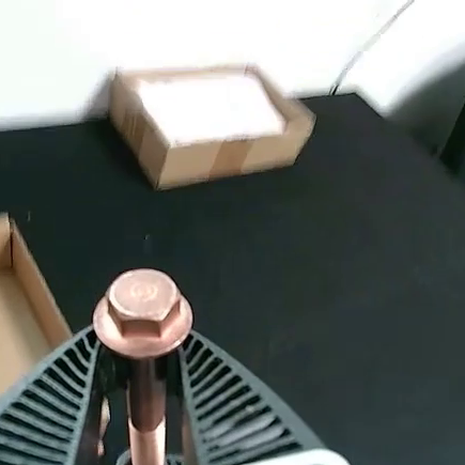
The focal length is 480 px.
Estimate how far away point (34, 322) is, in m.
0.34
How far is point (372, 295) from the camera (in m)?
0.45
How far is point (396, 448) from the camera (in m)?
0.35
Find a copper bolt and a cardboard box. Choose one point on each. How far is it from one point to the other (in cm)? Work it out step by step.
Copper bolt: pixel (143, 315), depth: about 10.6 cm
Cardboard box: pixel (169, 166), depth: about 45.1 cm
Difference in the image plane: about 9.7 cm
Depth difference = 45.1 - 10.6 = 34.5 cm
Straight-line distance = sqrt(difference in the image plane^2 + depth difference^2) = sqrt(9.7^2 + 34.5^2) = 35.8 cm
